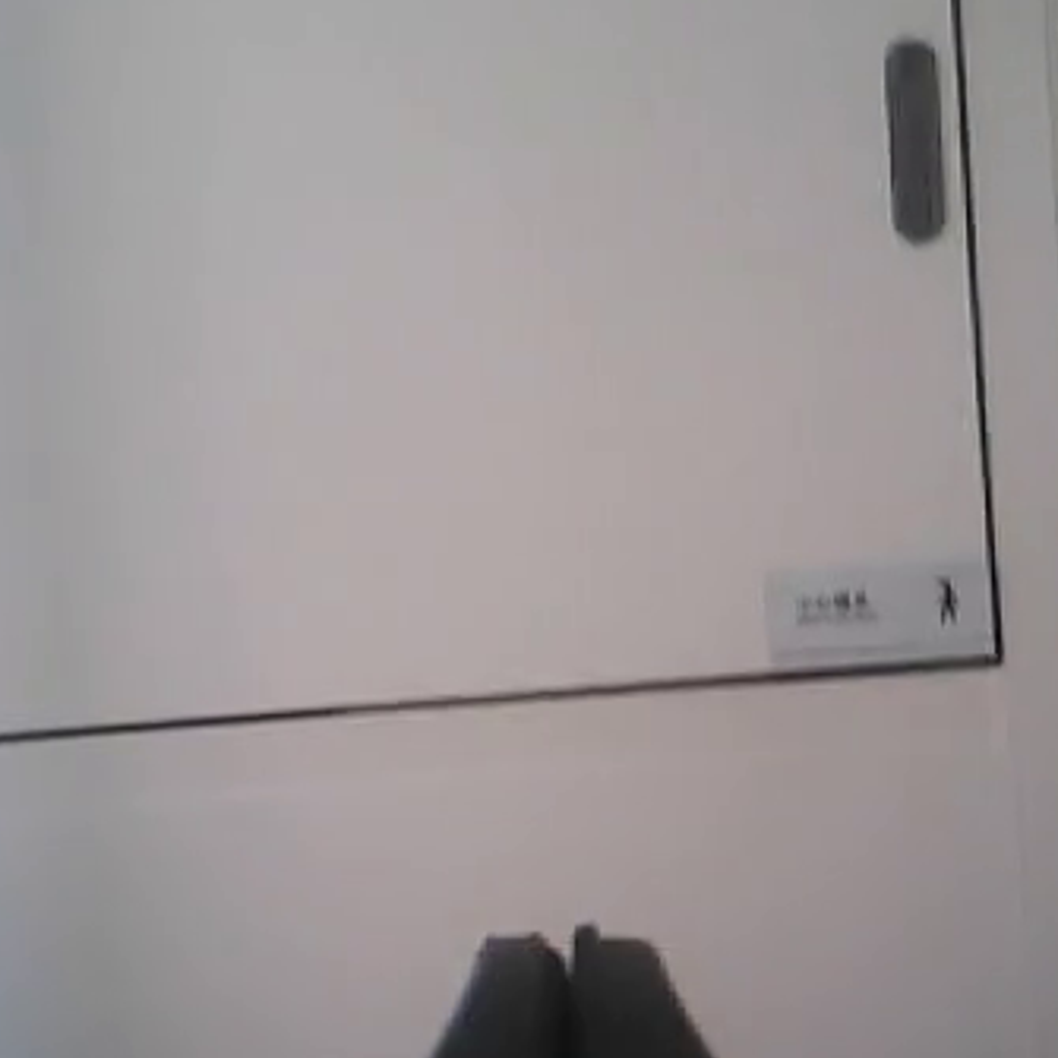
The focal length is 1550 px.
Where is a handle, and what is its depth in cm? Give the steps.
Pixel: (911, 58)
Edges: (910, 41), (922, 240)
Size in pixels = sqrt((922 - 910)^2 + (240 - 41)^2) = 199 px
Physical size ≈ 10.0 cm
Depth = focal length * physical size / size in pixels = 1550 * 10.0 / 199 = 77.9 cm
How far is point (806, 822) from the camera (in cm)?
80.5
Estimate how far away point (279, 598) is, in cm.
81.6
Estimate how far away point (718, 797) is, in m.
0.807
